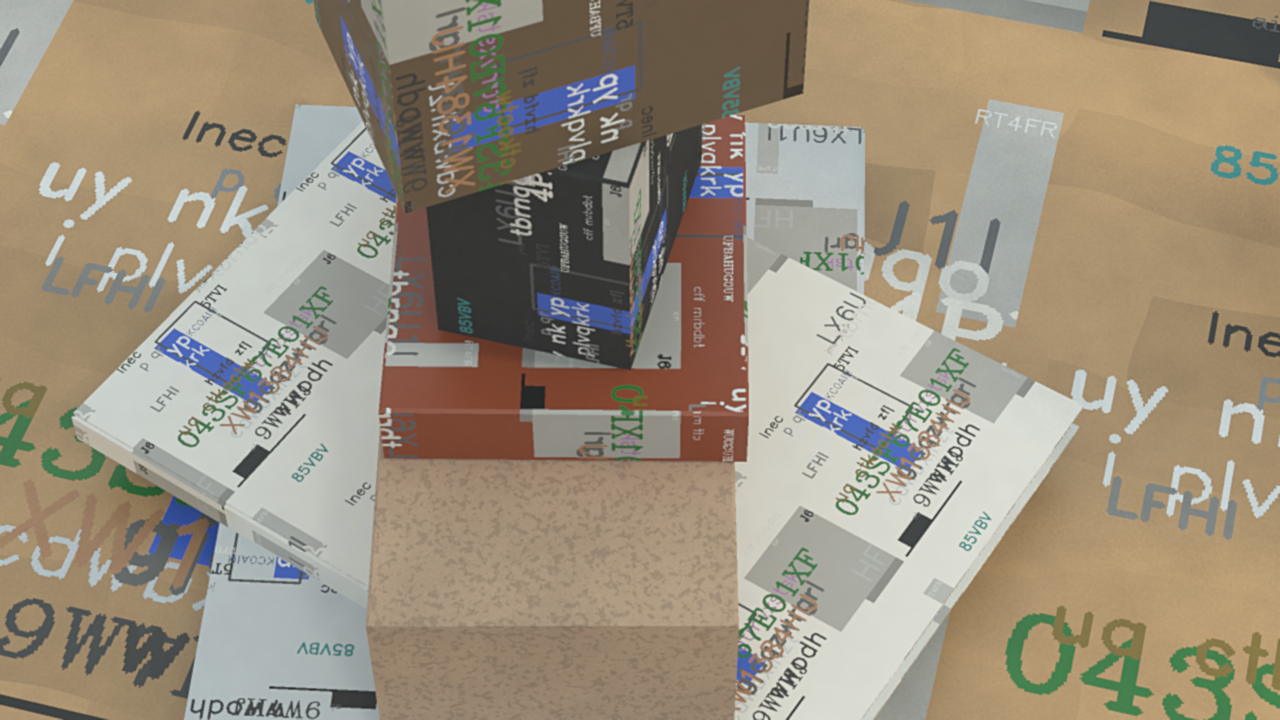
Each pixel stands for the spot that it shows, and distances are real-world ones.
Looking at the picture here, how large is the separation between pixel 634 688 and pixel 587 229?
0.381 ft

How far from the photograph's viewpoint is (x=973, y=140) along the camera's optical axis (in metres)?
0.825

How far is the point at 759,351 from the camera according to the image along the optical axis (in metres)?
0.744

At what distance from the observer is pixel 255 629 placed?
703 millimetres

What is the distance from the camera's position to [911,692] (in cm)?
70.8

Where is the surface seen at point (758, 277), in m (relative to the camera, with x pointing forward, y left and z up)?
(0.760, -0.033, 0.023)

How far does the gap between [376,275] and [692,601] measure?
0.171 m

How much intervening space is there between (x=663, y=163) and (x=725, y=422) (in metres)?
0.063

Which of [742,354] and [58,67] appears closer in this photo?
[742,354]

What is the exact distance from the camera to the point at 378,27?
1.822ft

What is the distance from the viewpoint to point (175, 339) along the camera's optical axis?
74.7cm

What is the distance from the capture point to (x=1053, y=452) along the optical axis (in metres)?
0.735

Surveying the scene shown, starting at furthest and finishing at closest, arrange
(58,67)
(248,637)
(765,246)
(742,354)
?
(58,67)
(765,246)
(248,637)
(742,354)

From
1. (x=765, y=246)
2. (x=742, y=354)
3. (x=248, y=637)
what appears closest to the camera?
(x=742, y=354)

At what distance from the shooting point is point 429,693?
2.156 feet

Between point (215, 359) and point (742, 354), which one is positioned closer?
point (742, 354)

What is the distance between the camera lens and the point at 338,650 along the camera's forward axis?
0.699 metres

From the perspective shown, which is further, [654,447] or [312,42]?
[312,42]

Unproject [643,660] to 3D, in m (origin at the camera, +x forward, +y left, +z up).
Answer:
(0.645, -0.001, -0.071)

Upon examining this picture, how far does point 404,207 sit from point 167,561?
182 millimetres

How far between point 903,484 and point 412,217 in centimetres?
14.7

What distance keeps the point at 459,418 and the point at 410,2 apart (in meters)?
0.133

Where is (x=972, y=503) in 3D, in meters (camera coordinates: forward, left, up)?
(0.713, -0.087, -0.037)
